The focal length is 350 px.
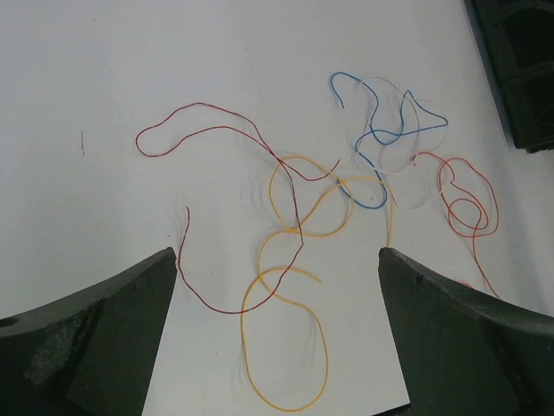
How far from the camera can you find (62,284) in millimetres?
304

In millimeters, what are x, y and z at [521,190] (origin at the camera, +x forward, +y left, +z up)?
(572, -407, 30)

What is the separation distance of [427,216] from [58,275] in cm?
44.1

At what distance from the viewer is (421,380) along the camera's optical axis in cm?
10.4

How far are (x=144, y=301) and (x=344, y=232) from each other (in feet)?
1.100

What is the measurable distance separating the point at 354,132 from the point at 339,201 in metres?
0.104

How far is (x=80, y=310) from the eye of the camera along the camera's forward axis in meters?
0.082

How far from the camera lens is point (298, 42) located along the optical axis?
47.4 cm

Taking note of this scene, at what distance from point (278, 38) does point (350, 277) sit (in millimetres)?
324

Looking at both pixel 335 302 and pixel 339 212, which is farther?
pixel 339 212

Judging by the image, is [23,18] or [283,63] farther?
[283,63]

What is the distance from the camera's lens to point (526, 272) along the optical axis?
0.527m

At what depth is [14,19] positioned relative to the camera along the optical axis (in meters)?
0.346

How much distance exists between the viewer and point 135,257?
0.332 metres

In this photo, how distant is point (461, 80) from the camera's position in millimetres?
584

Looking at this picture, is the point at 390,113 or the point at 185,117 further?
the point at 390,113

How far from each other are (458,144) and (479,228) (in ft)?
0.440

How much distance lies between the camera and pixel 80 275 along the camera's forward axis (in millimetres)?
311

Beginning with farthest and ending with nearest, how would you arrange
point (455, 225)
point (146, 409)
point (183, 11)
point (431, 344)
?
point (455, 225)
point (183, 11)
point (146, 409)
point (431, 344)

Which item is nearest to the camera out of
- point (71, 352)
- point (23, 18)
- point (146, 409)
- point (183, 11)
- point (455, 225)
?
point (71, 352)

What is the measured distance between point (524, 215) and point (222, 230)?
497 mm

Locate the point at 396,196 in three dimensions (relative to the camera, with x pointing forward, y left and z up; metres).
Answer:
(0.469, -0.161, 0.016)

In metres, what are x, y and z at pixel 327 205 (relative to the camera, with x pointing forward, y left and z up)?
(0.426, -0.062, 0.003)
